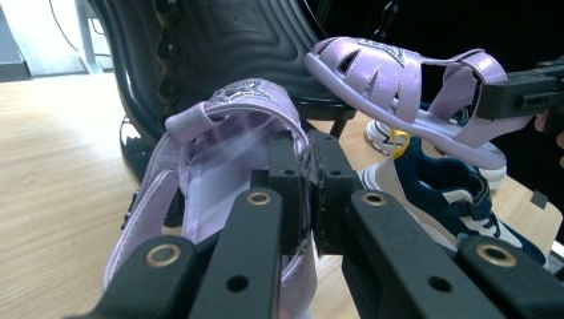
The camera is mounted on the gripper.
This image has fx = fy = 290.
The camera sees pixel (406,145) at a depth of 319 millimeters.
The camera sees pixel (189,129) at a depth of 120 millimeters.
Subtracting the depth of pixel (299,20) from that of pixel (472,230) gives -79 millimeters.
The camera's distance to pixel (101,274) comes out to 238 millimeters.
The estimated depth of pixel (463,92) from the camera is 217 millimeters.
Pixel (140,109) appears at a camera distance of 223 millimeters.
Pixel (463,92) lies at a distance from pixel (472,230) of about 166 millimeters.
